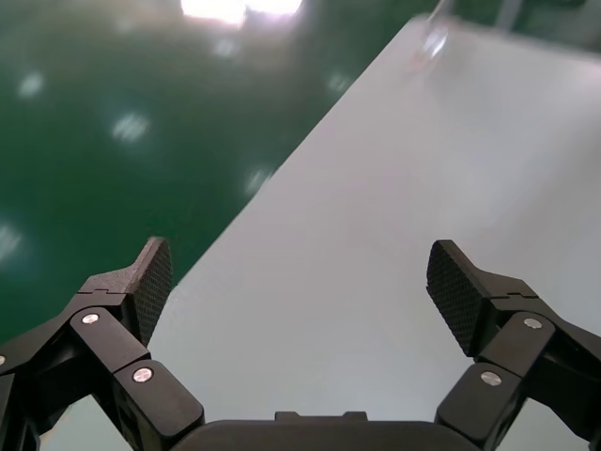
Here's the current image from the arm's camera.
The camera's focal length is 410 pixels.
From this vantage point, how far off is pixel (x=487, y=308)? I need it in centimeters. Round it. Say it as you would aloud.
twelve centimetres
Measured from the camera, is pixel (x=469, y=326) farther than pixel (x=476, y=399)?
yes
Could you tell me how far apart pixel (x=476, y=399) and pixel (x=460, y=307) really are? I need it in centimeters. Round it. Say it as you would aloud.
six centimetres
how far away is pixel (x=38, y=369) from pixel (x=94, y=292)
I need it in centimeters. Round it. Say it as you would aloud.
three centimetres
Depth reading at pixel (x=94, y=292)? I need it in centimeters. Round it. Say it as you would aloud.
eleven centimetres
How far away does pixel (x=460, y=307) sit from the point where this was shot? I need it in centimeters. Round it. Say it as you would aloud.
thirteen centimetres
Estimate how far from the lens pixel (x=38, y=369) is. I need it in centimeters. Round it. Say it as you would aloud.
nine centimetres
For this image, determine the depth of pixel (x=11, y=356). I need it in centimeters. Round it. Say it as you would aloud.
nine centimetres
